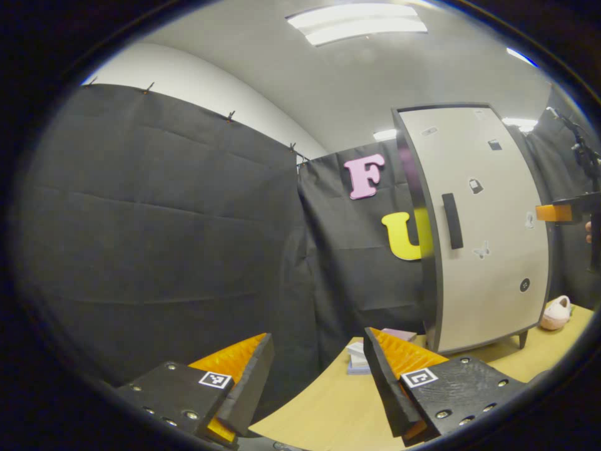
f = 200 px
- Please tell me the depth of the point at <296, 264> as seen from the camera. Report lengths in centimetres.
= 118.6
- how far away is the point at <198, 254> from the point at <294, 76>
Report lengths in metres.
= 2.400
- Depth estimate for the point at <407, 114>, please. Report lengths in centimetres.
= 50.3
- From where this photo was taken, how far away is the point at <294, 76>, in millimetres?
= 1752
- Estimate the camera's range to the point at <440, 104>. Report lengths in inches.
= 17.3
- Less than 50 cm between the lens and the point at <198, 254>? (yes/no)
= no
